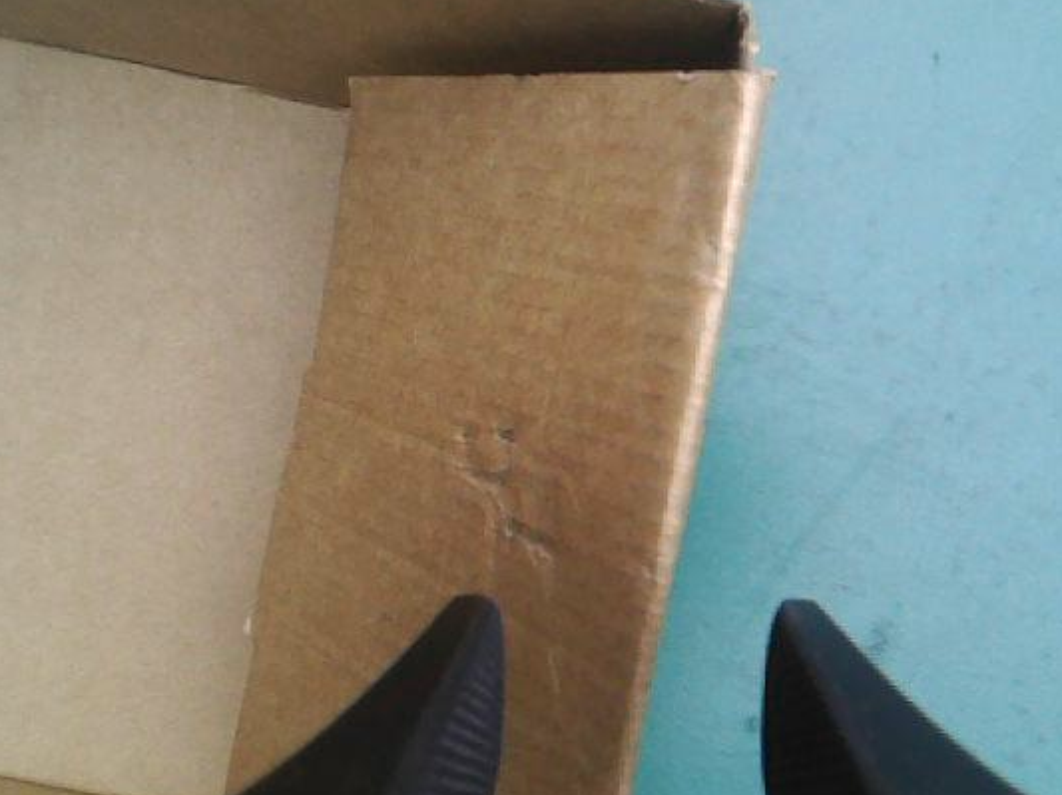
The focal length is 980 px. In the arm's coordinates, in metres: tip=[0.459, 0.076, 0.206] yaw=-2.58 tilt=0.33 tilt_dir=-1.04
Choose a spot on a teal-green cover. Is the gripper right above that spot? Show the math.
Teal-green cover: pixel (983, 379)
Going straight down, the gripper lands at: (632, 651)
Offset right in the image ≈ 0.086 m
Offset up in the image ≈ 0.038 m
Image right, in the arm's axes = (cos(yaw), sin(yaw)) = (cos(-2.58), sin(-2.58)) = (-0.846, -0.533)
Image up, in the arm's axes = (-sin(yaw), cos(yaw)) = (0.533, -0.846)
Move = offset right × image right + offset up × image up = 0.086 × (-0.846, -0.533) + 0.038 × (0.533, -0.846) = (-0.053, -0.078) m
New position = tip + move = (0.459, 0.076) + (-0.053, -0.078) = (0.406, -0.002) m
Length of the move = √((-0.053)² + (-0.078)²) = 0.094 m
Lined up (within 0.02 m)? 0.094 ≥ 0.02, so no
